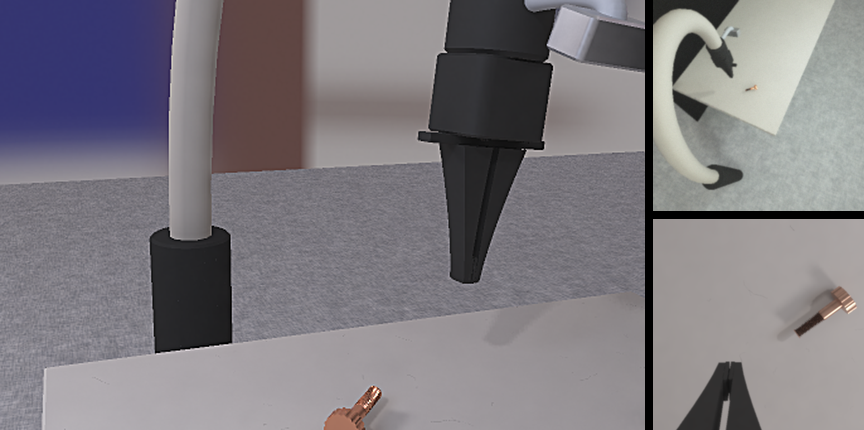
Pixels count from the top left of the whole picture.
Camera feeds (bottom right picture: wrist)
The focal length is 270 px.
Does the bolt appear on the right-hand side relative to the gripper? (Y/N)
Y
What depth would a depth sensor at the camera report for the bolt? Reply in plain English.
The distance from the camera to the bolt is 236 mm.
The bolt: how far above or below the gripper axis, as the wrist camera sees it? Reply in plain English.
On the wrist cam picture, the bolt is away from where the fingers aim, vertically, by 10 mm up.
